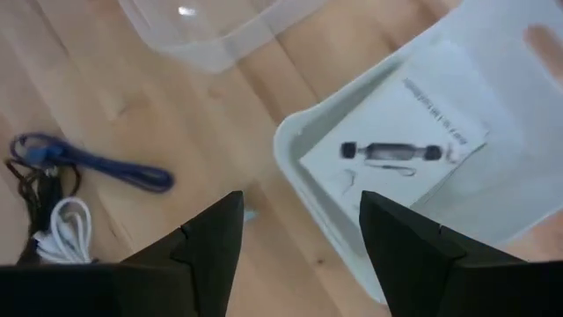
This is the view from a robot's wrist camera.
> Distance of the spot at column 391, row 115 from the lens? Reply in plain English.
It's about 8.7 inches away.
> The spot at column 248, row 52: less than 5 inches from camera? (yes/no)
no
> Quick sanity check: the spot at column 275, row 181 more than 6.6 inches out from the camera? (yes/no)
yes
